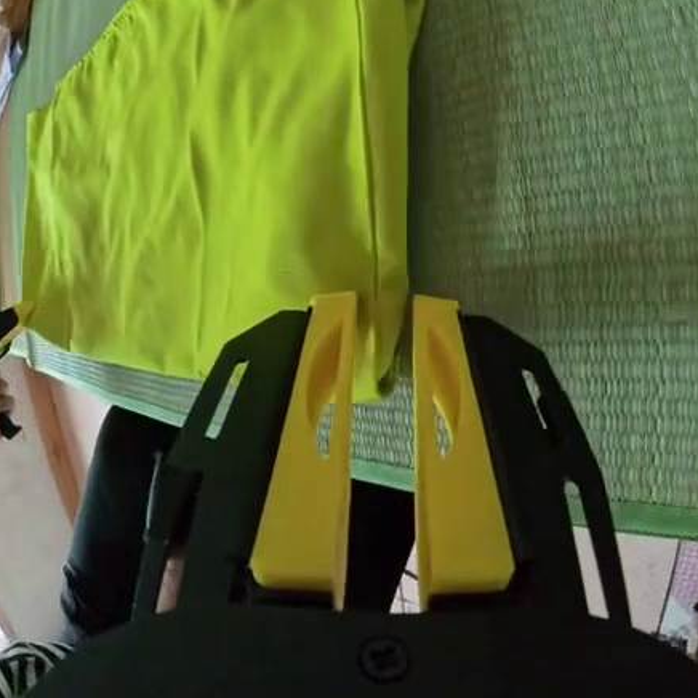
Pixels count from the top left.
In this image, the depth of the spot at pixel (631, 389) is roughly 14 centimetres.
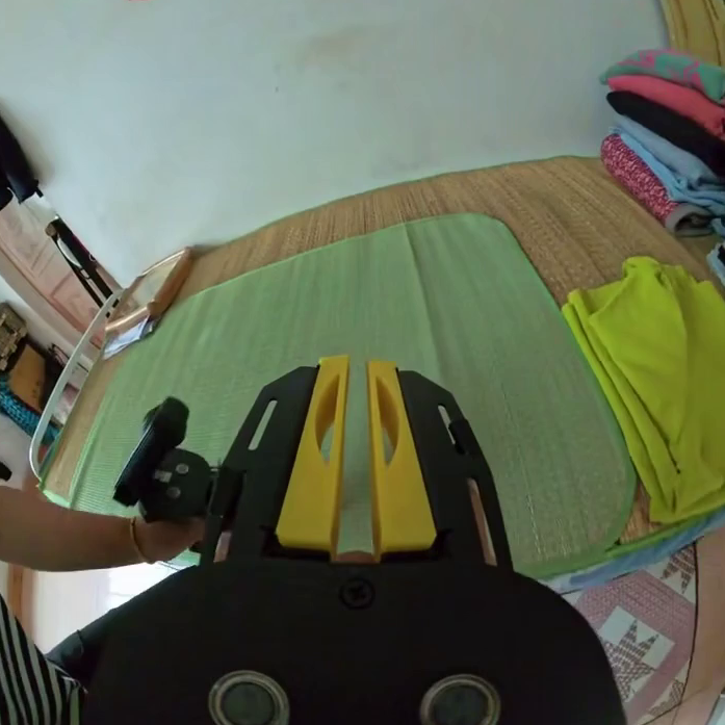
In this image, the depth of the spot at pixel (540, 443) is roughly 27 centimetres.
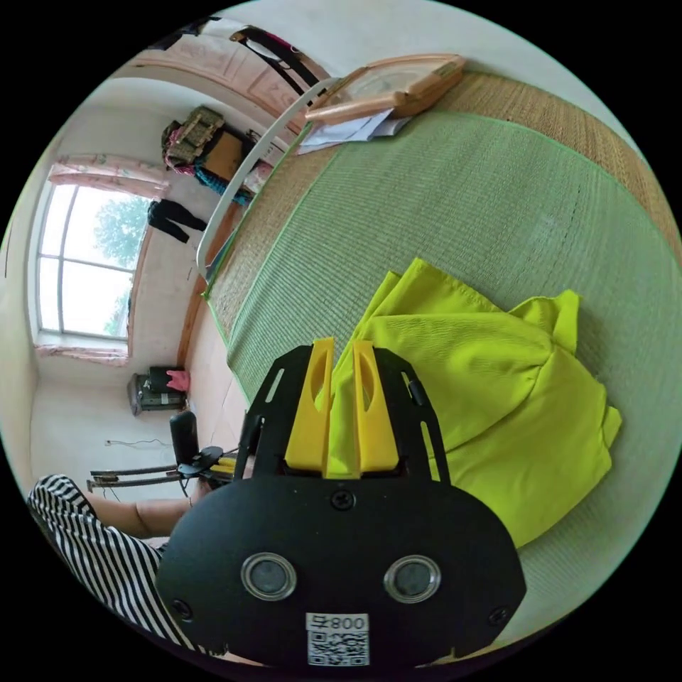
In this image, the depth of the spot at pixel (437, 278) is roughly 17 centimetres.
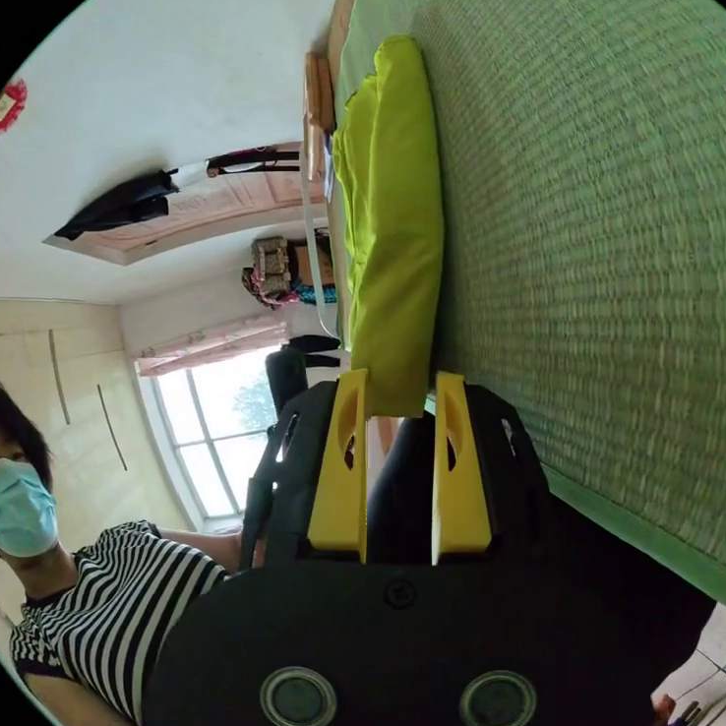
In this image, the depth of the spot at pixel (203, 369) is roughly 287 centimetres.
